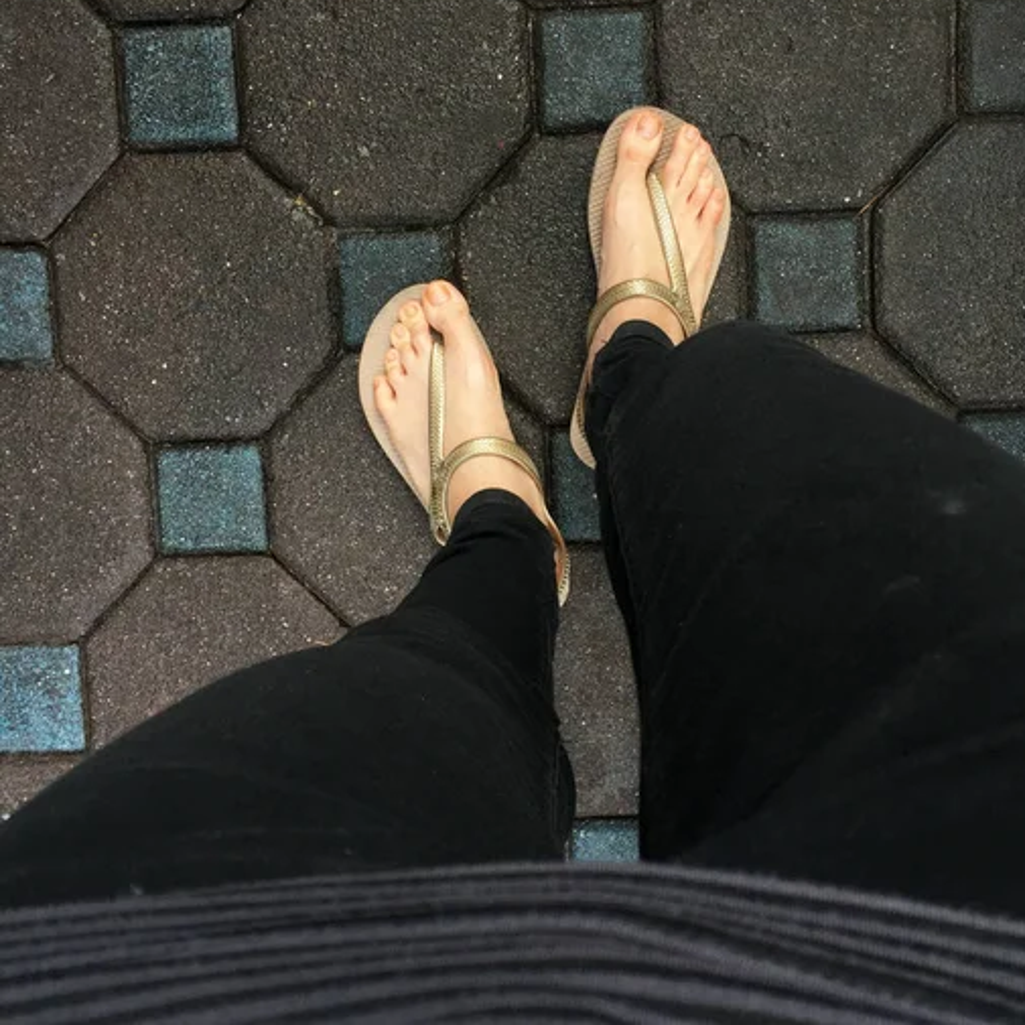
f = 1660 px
If I drew a straight line from the square blue tile located at (179,86) to the gold sandal located at (668,246), how long would it be? No need to be exact.

350 millimetres

How far is it from pixel (869,92) over to the octagonal paving tile located at (810,53)? No need to be exact.

48 millimetres

How far is pixel (480,348) away from pixel (114,439)? No need to be exact.

265 millimetres

